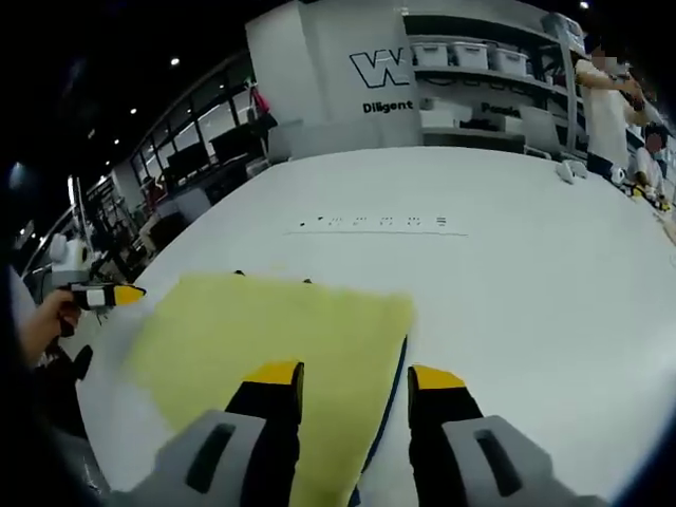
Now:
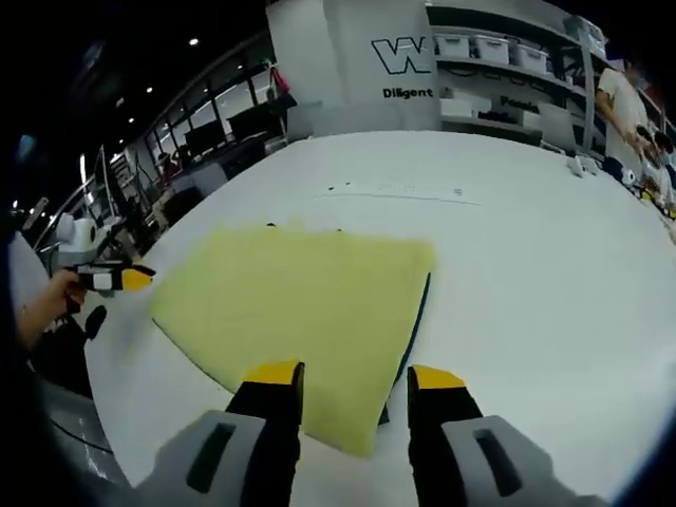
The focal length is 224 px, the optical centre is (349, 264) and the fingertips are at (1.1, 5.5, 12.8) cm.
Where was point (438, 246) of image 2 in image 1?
[418, 294]
